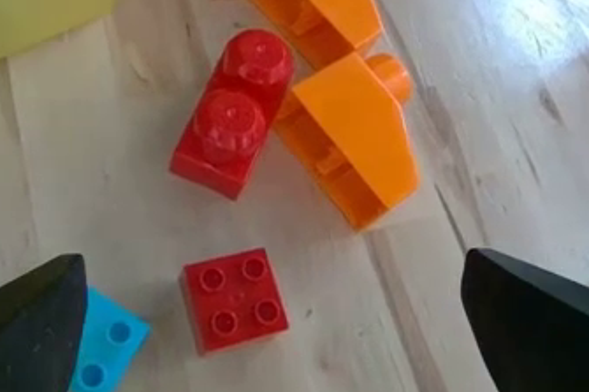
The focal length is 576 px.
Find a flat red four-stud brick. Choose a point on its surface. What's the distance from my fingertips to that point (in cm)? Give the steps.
Where the fingertips would meet: pixel (290, 285), depth: about 10.9 cm
Flat red four-stud brick: pixel (236, 297), depth: about 20.7 cm
Forward = object depth - fingertip depth = 20.7 - 10.9 = 9.8 cm
Right of the fingertips: about -1.0 cm
Down from the fingertips: about 2.1 cm
Distance = sqrt(forward^2 + right^2 + down^2) = sqrt(9.8^2 + (-1.0)^2 + 2.1^2) = 10.1 cm
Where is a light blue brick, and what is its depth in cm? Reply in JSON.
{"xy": [103, 349], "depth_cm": 19.1}
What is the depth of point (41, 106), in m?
0.242
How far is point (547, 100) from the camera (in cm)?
29.7
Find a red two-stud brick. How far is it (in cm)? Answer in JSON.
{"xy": [229, 115], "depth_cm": 21.5}
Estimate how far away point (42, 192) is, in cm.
22.9
